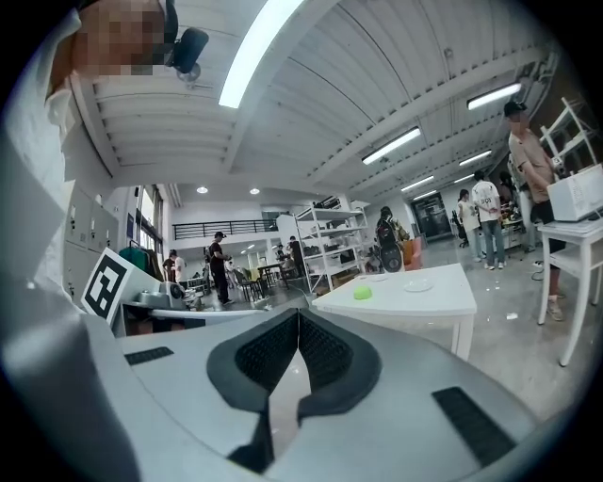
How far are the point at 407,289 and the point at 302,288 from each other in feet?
9.938

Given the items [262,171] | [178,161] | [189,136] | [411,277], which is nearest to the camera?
[411,277]

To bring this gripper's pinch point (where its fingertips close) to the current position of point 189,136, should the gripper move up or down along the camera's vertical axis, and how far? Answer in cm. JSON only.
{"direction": "up", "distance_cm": 146.9}

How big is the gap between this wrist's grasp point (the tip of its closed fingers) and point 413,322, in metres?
0.587

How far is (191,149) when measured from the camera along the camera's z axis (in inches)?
63.84

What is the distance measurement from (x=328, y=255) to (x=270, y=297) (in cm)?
169.9

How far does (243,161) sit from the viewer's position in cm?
231.5

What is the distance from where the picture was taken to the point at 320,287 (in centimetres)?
292.1

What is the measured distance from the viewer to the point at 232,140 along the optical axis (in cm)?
164.4

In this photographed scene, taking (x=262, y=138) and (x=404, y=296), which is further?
(x=262, y=138)

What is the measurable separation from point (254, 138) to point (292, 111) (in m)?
0.707

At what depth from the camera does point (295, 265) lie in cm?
527.8

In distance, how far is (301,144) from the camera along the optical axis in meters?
2.231

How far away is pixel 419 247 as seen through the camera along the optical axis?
2.222 m

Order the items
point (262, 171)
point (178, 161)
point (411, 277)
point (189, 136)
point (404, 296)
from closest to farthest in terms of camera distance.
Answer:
point (404, 296) → point (411, 277) → point (189, 136) → point (178, 161) → point (262, 171)

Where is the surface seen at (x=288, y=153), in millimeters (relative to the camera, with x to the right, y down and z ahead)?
(-220, -1595, 2420)

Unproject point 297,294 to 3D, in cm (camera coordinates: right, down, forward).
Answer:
(-7.4, 121.4, 302.4)

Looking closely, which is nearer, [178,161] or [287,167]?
[178,161]

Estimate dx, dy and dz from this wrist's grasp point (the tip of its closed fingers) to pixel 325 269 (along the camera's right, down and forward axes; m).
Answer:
(0.445, 0.483, 2.344)

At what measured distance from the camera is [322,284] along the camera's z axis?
306.0 centimetres

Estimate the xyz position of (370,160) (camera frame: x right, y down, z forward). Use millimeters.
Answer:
(1356, -1527, 2388)

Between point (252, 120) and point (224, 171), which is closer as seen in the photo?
point (252, 120)

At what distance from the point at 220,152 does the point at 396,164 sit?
13.932 feet

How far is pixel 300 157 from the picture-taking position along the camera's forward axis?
2592 mm

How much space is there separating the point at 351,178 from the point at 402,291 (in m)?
3.967

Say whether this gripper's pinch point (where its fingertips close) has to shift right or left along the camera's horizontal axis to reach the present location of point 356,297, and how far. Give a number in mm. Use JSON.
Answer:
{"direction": "right", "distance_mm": 312}

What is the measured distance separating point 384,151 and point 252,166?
2.492 meters
